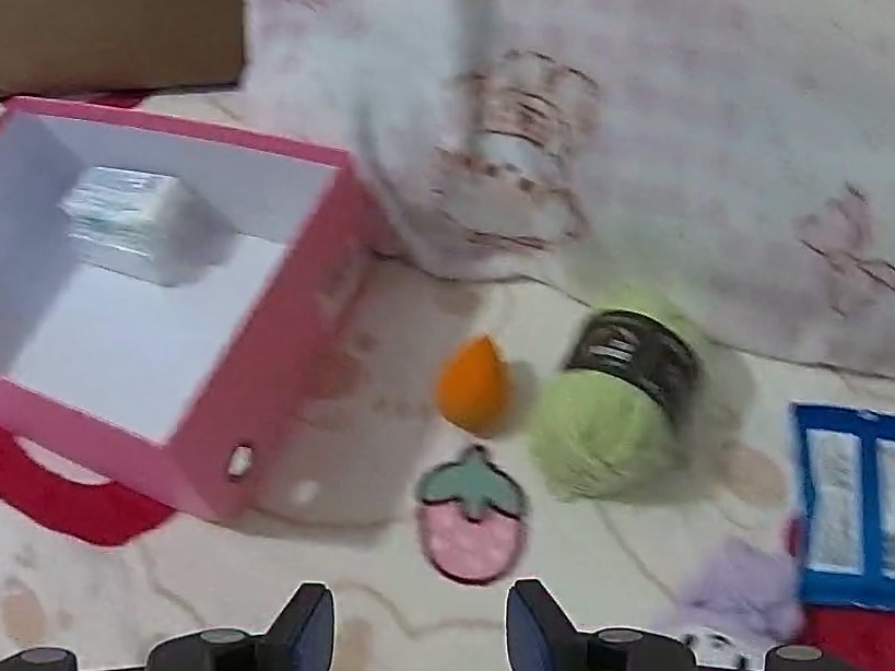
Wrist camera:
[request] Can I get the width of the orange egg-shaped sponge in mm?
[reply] 40 millimetres
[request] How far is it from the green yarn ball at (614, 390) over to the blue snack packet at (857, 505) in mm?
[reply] 143 millimetres
